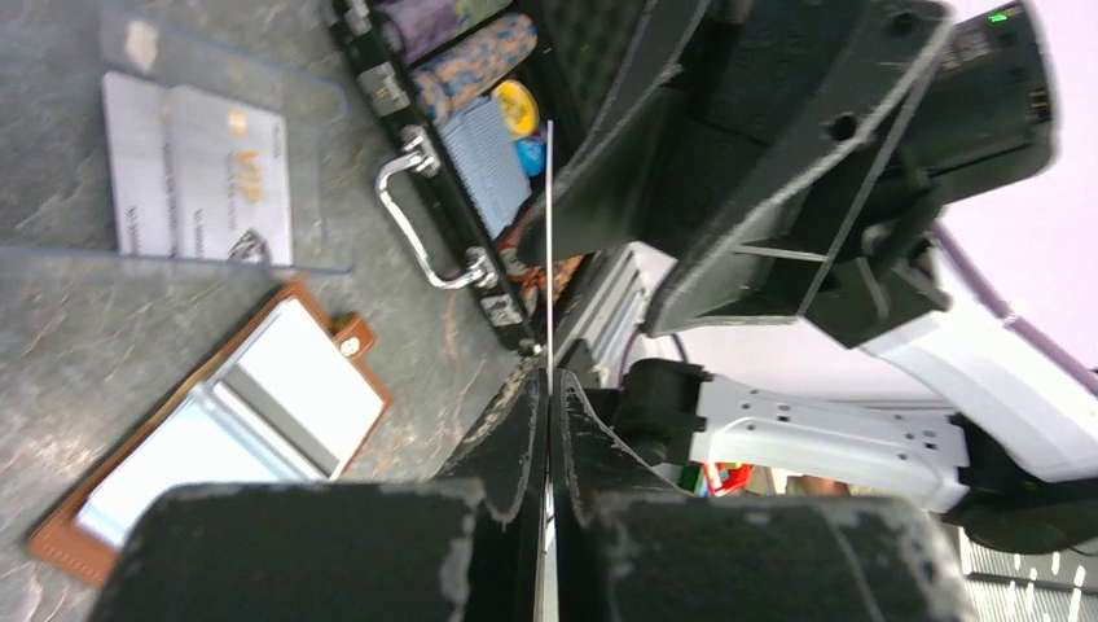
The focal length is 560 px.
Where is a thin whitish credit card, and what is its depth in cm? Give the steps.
Location: (227, 136)
Opposite edges: (226, 99), (232, 260)
Span in the image = sqrt((232 - 226)^2 + (260 - 99)^2) = 161 px
Actual span ≈ 8.5 cm
Distance from the camera = focal length * actual span / span in the image = 560 * 8.5 / 161 = 29.6 cm
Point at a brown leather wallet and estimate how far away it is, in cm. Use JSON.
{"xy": [62, 544], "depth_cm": 21.7}
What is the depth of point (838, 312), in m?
0.288
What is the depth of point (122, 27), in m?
0.253
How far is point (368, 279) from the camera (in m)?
0.368
